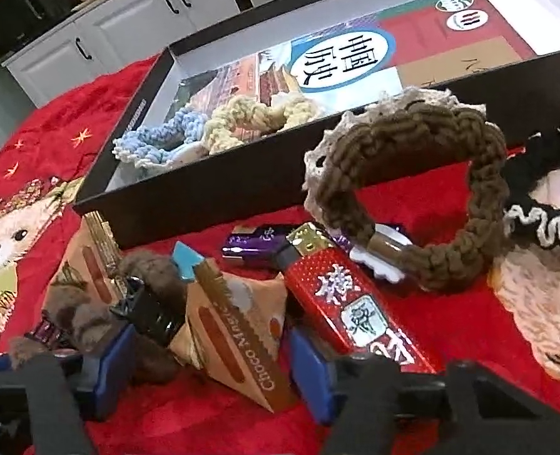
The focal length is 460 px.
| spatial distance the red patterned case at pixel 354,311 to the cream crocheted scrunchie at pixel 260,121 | 149 mm |
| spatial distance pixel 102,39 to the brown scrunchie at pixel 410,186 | 1928 mm |
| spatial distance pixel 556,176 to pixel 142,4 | 1855 mm |
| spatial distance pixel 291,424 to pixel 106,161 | 212 mm |
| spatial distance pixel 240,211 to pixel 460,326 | 126 mm |
